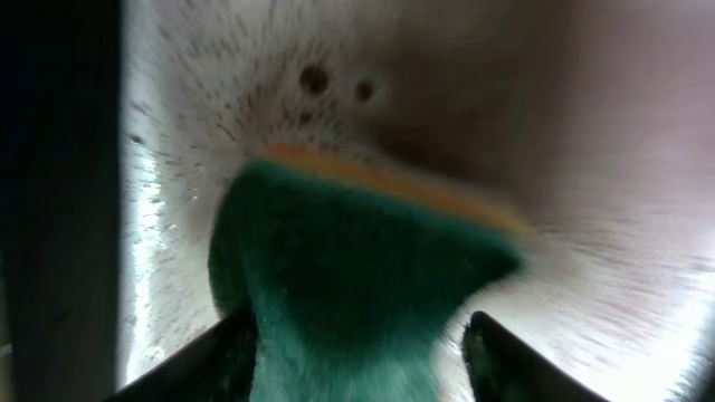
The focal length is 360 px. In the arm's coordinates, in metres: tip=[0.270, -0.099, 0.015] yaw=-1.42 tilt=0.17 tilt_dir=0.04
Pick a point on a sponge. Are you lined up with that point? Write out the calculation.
Sponge: pixel (348, 268)
Spot straight below the gripper: (356, 330)
Error right in the picture ≈ -0.002 m
Error up in the picture ≈ 0.019 m
Picture right, in the arm's axes = (cos(yaw), sin(yaw)) = (cos(-1.42), sin(-1.42)) = (0.150, -0.989)
Picture up, in the arm's axes = (-sin(yaw), cos(yaw)) = (0.989, 0.150)
Move = error right × picture right + error up × picture up = -0.002 × (0.150, -0.989) + 0.019 × (0.989, 0.150) = (0.018, 0.005) m
Goal = tip + move = (0.270, -0.099) + (0.018, 0.005) = (0.288, -0.094) m
Length of the move = √(0.018² + 0.005²) = 0.019 m
Lined up (within 0.02 m)? 0.019 < 0.02, so yes
